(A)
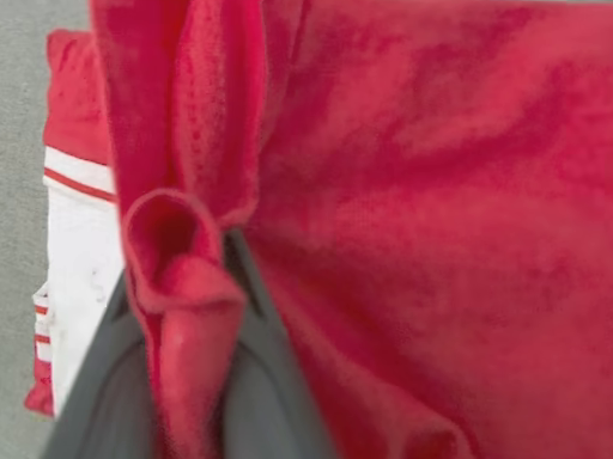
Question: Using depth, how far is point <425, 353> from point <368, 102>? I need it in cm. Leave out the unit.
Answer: 6.3

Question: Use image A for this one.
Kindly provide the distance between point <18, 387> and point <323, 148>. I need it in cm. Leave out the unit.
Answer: 20.3

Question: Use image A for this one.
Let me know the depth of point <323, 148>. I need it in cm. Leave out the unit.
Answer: 15.3

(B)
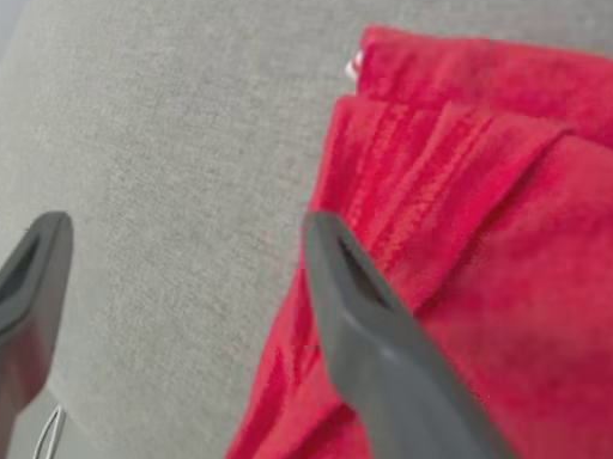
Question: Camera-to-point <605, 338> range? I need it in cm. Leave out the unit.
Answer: 14.2

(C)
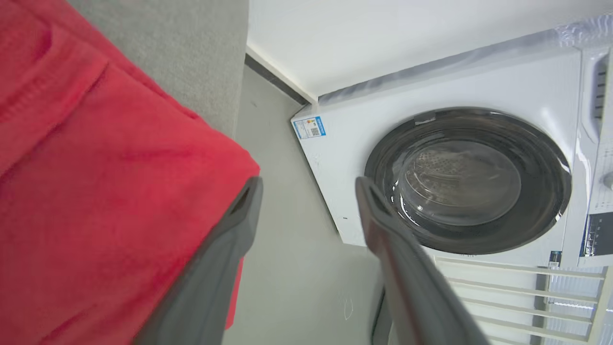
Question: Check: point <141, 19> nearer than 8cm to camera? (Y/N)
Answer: N

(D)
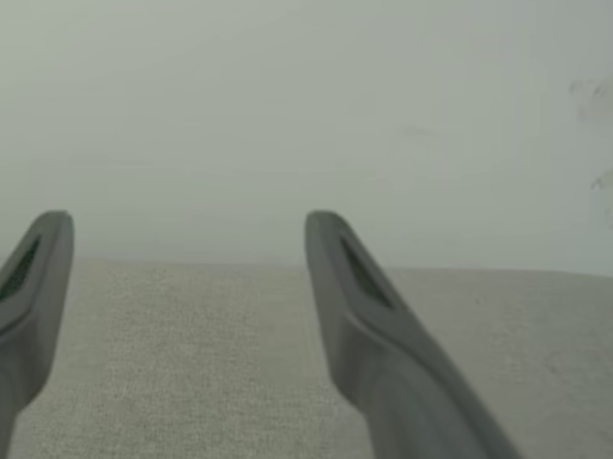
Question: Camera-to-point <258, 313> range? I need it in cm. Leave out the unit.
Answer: 41.8

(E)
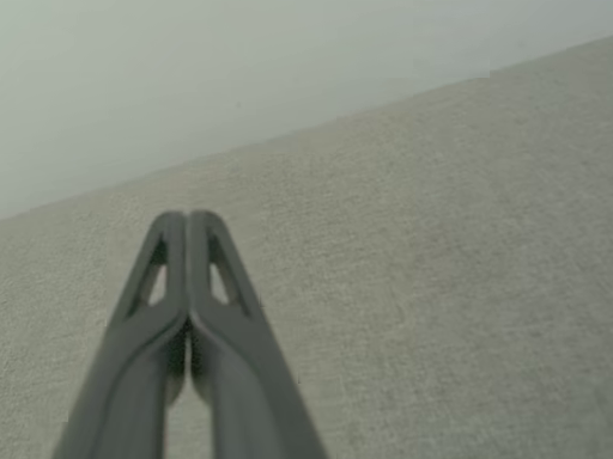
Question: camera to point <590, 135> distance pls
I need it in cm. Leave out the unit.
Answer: 35.5

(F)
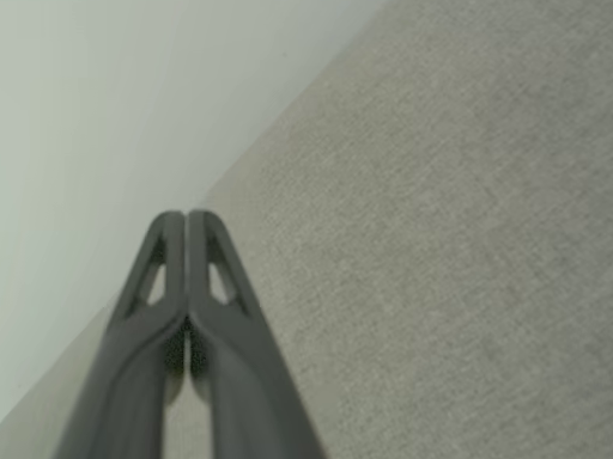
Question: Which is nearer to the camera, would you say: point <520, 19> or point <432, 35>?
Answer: point <520, 19>

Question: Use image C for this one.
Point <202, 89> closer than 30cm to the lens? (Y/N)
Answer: Y

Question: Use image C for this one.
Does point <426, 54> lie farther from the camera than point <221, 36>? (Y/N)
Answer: Y

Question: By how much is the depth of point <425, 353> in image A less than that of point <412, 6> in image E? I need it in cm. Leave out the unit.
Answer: 45.4

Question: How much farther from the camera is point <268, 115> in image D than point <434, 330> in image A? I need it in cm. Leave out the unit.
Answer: 46.9

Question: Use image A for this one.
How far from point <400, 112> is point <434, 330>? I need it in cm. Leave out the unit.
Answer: 5.5

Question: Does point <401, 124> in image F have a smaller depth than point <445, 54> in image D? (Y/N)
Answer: Y

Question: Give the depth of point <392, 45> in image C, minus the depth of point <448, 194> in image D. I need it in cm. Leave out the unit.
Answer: -10.1

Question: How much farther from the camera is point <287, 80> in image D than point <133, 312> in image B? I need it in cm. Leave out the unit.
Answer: 35.6

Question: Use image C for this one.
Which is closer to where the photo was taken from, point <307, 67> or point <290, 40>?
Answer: point <290, 40>

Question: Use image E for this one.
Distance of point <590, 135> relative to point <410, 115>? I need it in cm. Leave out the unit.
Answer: 12.0

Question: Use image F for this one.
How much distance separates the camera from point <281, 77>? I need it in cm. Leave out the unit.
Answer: 63.1

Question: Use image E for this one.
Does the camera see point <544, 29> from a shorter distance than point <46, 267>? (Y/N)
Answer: N

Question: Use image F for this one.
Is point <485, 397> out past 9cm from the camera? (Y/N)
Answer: Y

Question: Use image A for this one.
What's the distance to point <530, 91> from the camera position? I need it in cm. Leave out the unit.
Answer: 15.4

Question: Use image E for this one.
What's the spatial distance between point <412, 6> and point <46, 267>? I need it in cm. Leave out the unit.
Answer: 43.4

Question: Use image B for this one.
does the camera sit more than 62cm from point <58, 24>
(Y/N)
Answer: N

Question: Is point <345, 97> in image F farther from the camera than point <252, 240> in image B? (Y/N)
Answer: Y

